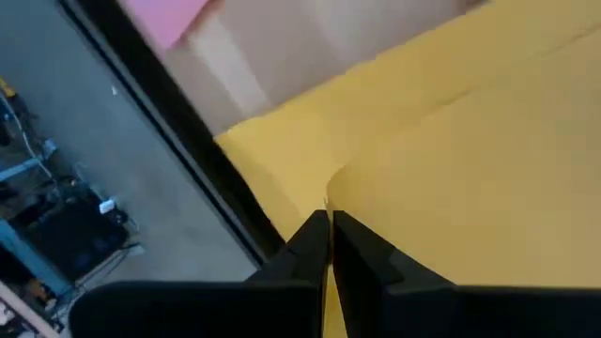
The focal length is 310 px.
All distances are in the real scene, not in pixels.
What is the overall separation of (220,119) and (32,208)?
3.311 m

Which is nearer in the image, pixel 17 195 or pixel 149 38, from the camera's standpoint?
pixel 149 38

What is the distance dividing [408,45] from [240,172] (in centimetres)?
11.7

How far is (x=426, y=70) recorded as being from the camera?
0.360 feet

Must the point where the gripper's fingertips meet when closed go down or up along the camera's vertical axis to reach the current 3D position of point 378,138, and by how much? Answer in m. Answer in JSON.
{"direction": "up", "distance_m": 0.034}

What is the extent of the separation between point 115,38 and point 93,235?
3057 mm

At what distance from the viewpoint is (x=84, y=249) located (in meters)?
2.550

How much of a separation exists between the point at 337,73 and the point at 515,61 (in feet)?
0.200

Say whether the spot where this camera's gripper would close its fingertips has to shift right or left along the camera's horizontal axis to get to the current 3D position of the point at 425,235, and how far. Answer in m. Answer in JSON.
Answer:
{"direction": "right", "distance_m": 0.045}

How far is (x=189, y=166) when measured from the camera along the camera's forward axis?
183mm

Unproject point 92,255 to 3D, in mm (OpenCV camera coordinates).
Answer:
(-1795, 712, 2567)

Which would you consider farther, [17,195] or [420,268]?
[17,195]

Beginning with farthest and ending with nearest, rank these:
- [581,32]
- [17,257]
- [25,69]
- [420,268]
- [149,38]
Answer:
[17,257]
[25,69]
[149,38]
[581,32]
[420,268]

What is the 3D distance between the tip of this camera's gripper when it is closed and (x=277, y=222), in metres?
0.090

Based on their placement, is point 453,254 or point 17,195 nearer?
point 453,254

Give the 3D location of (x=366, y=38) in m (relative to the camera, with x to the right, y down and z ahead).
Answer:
(0.023, -0.049, 0.112)

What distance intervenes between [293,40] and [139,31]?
9.6 cm

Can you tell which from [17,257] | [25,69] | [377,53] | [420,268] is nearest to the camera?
[420,268]

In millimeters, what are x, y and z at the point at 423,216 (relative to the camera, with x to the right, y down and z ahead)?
(52, 19, 133)

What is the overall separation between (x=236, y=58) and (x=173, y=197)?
5.998 feet

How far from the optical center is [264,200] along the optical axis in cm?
18.9

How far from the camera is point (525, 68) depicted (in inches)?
3.79

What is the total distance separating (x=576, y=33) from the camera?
0.282 feet

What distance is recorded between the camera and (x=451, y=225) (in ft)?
0.433

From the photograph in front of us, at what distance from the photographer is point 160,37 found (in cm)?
15.9

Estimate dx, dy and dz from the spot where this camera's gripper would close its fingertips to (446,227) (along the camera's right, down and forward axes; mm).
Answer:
(53, 5, 23)

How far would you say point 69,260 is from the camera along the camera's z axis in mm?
2488
